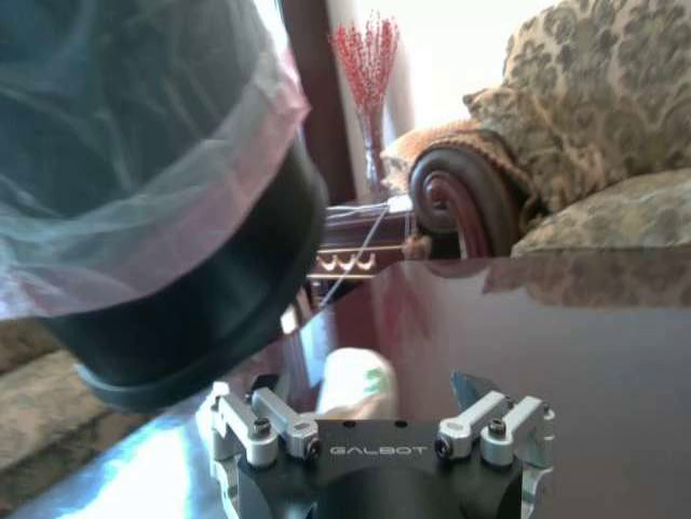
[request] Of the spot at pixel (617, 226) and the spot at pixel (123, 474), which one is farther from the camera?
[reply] The spot at pixel (617, 226)
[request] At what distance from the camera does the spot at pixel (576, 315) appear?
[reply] Around 35.6 centimetres
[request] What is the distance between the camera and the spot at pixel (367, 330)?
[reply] Around 44.7 centimetres
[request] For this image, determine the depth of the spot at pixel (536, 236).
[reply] Around 91.6 centimetres
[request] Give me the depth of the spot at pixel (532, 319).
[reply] Around 36.9 centimetres
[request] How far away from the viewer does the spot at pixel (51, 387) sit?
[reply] Around 70.5 centimetres
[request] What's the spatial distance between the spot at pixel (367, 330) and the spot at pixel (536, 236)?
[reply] Around 67.2 centimetres
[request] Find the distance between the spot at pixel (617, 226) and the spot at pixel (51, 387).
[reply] Around 124.7 centimetres
